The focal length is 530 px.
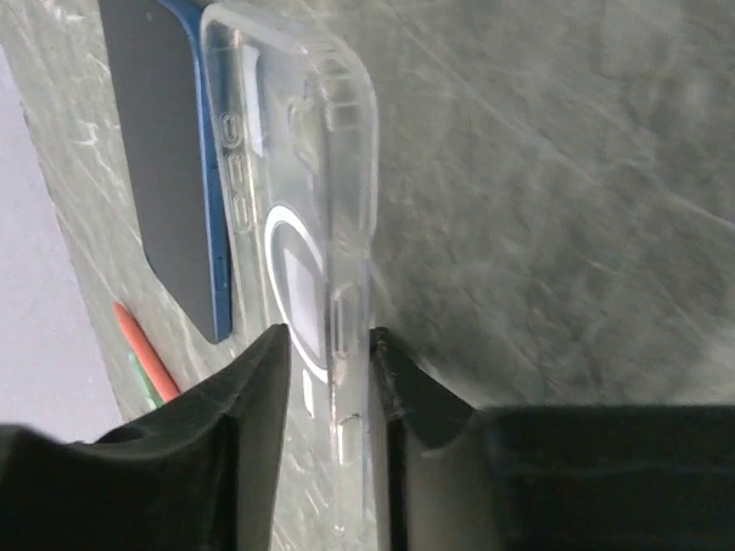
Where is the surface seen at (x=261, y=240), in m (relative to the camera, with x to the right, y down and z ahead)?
(-0.036, -0.012, 0.178)

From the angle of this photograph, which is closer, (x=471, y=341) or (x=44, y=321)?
(x=471, y=341)

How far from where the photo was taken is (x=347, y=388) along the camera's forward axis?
163 mm

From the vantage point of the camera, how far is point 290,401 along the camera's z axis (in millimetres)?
215

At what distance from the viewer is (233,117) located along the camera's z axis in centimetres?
15.7

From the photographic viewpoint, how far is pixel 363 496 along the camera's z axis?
20.1 cm

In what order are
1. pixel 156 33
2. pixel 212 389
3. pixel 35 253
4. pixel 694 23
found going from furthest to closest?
pixel 35 253
pixel 156 33
pixel 212 389
pixel 694 23

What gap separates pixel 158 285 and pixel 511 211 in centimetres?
24.2

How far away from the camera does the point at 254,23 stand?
127mm

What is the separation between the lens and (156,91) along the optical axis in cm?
17.9

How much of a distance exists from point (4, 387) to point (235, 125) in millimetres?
479

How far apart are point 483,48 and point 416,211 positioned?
3.9 cm

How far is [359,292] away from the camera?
143mm

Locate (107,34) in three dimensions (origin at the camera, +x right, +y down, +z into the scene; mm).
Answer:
(-97, -90, 191)

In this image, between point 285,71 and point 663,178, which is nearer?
point 663,178

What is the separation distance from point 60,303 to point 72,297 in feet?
0.038

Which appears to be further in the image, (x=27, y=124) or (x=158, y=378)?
(x=27, y=124)

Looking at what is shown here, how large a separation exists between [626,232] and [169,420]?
0.258 ft

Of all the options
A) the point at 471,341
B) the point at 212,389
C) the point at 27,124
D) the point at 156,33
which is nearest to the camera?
the point at 212,389

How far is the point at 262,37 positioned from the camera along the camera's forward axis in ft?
0.419

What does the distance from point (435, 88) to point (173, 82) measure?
101 mm

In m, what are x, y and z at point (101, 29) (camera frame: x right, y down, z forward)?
(-0.110, -0.102, 0.212)

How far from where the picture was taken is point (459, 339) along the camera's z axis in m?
0.129
